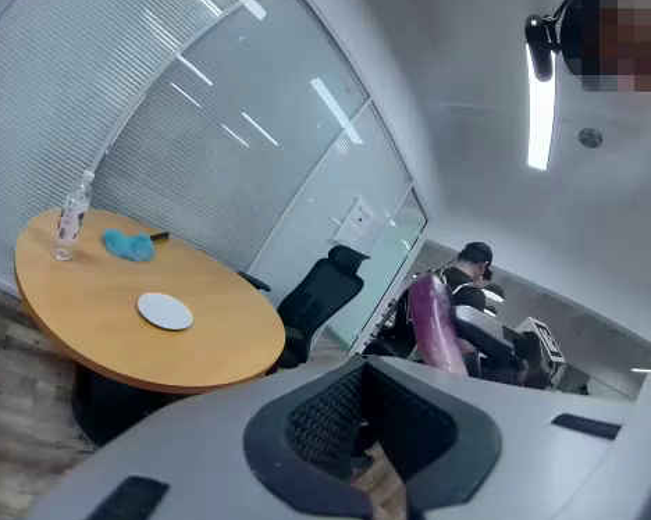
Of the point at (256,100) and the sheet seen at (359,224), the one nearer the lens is the point at (256,100).
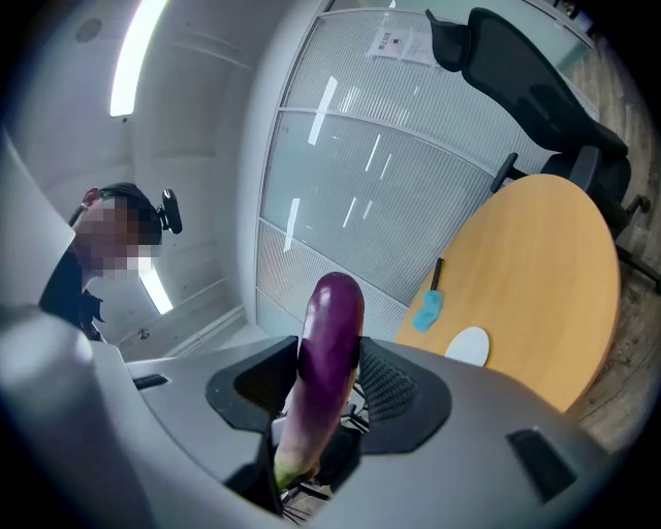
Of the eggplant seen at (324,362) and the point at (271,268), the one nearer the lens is the eggplant seen at (324,362).
